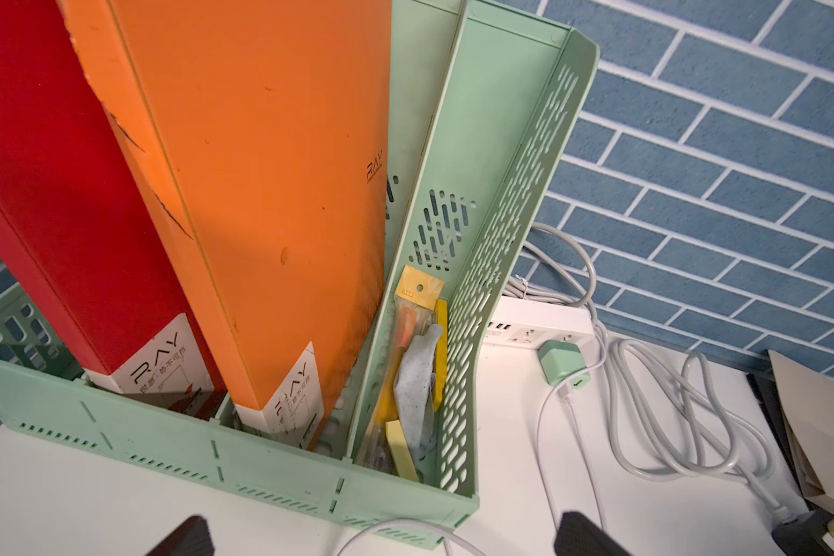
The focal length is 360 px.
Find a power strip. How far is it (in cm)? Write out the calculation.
Position in the image: (526, 324)
Endpoints: (537, 349), (543, 302)
Apparent size = sqrt((543 - 537)^2 + (349 - 302)^2) = 47 px
Physical size ≈ 5.6 cm
Depth = focal length * physical size / apparent size = 360 * 5.6 / 47 = 42.9 cm
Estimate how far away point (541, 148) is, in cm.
26.5
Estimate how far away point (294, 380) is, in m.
0.240
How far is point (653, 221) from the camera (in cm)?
43.2
